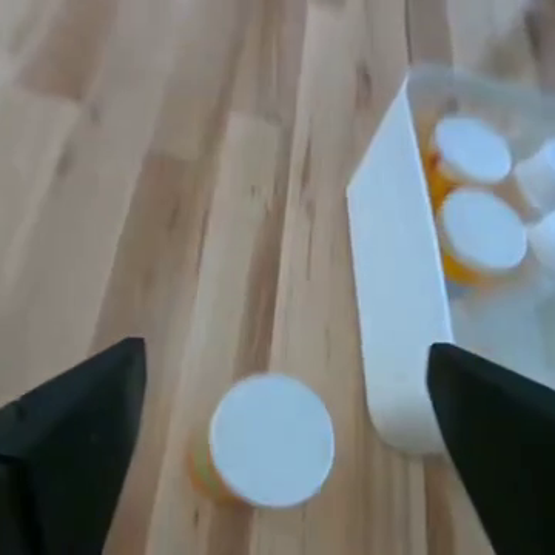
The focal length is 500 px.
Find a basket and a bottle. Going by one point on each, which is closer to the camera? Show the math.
Basket: pixel (393, 309), depth ≈ 24.8 cm
Bottle: pixel (270, 440), depth ≈ 18.0 cm
Compare the depths: 18.0 < 24.8
Closer: bottle
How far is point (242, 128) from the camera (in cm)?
32.9
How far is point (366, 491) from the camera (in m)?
0.25
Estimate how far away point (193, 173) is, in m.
0.30
